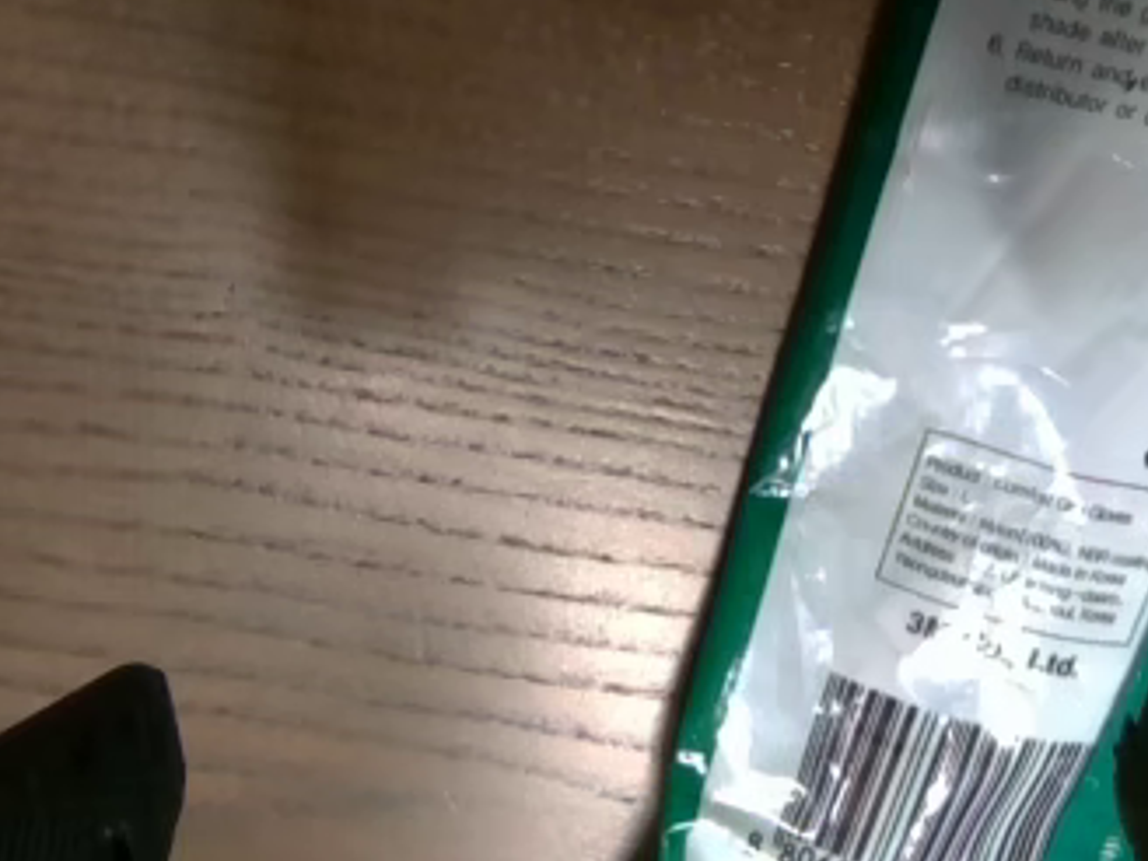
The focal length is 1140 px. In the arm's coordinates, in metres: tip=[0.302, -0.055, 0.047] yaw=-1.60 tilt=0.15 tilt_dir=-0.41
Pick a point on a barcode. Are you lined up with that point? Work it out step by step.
Barcode: pixel (929, 803)
Spot straight below the gripper: (614, 448)
Gap right in the picture ≈ 0.043 m
Gap up in the picture ≈ -0.050 m
Picture right, in the arm's axes = (cos(yaw), sin(yaw)) = (cos(-1.60), sin(-1.60)) = (-0.029, -1.000)
Picture up, in the arm's axes = (-sin(yaw), cos(yaw)) = (1.000, -0.029)
Move = gap right * picture right + gap up * picture up = 0.043 * (-0.029, -1.000) + (-0.050) * (1.000, -0.029) = (-0.051, -0.042) m
New position = tip + move = (0.302, -0.055) + (-0.051, -0.042) = (0.251, -0.097) m
Distance to move = sqrt((-0.051)^2 + (-0.042)^2) = 0.066 m
Lined up (within 0.02 m)? 0.066 >= 0.02, so no
